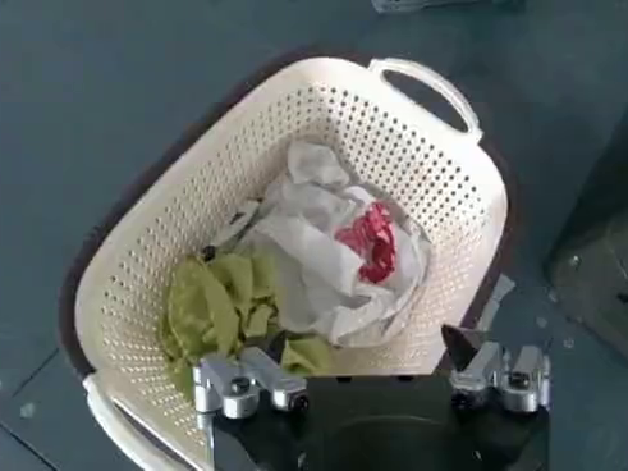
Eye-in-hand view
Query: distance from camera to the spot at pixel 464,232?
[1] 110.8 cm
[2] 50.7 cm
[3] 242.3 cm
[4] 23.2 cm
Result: [2]
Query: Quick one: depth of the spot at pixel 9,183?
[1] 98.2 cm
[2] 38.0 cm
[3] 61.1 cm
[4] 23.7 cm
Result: [3]
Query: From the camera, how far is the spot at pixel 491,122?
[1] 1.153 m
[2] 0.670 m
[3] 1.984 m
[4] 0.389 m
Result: [2]
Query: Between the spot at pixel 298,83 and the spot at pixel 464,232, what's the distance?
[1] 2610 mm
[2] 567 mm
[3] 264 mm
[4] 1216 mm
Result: [3]
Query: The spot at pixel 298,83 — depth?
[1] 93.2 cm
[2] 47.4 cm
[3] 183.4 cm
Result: [2]
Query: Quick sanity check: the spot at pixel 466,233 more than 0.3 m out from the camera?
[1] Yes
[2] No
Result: [1]
